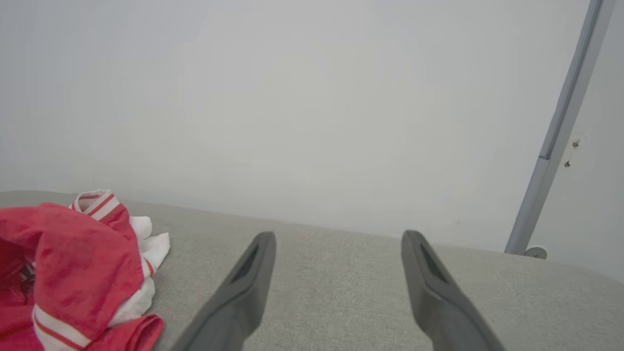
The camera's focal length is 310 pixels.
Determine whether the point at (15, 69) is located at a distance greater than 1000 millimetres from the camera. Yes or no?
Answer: no
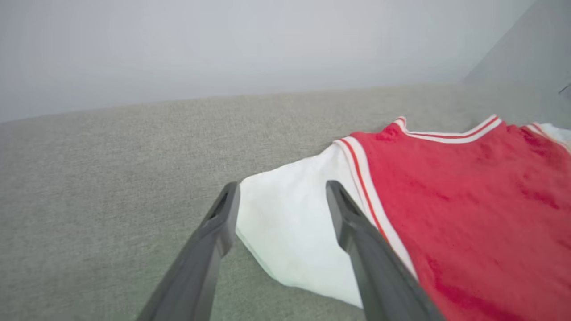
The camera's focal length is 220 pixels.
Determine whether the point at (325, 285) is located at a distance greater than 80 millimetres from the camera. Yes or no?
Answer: yes
